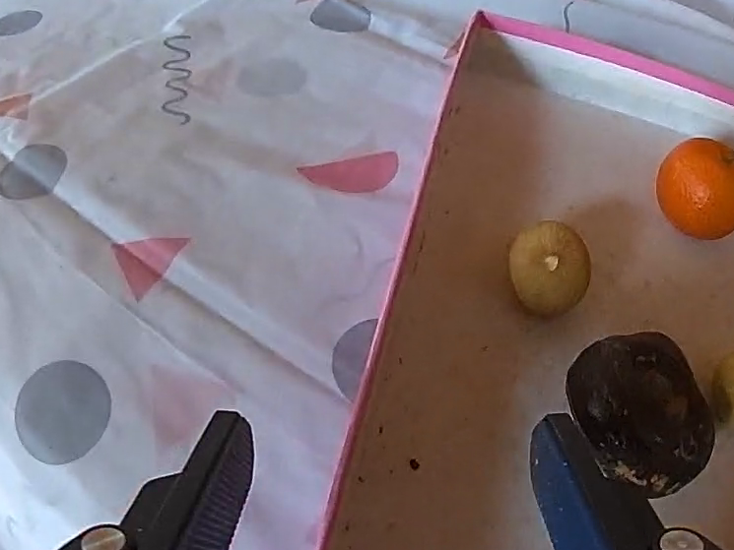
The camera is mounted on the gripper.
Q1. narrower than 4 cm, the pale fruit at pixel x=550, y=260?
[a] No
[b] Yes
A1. b

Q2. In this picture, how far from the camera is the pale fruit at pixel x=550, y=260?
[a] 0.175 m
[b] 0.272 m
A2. a

